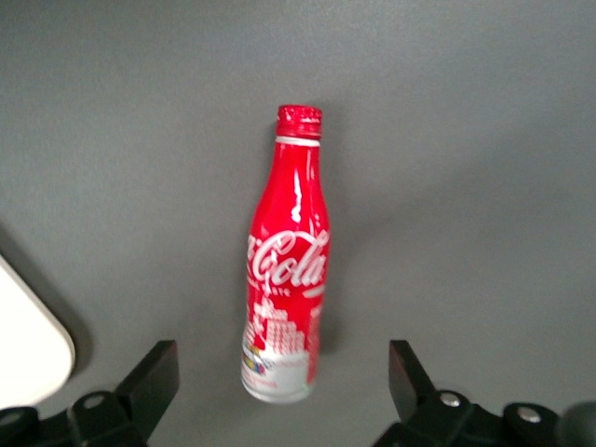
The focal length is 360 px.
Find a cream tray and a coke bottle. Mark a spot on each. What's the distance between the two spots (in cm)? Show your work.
Cream tray: at (29, 345), depth: about 25.1 cm
Coke bottle: at (285, 271), depth: about 20.8 cm
Offset across the image: about 19.2 cm
Depth offset = 25.1 - 20.8 = 4.3 cm
Total distance = sqrt(offset across the image^2 + depth offset^2) = sqrt(19.2^2 + 4.3^2) = 19.7 cm
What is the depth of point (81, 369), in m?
0.263
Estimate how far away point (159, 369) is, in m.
0.122
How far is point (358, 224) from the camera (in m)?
0.257
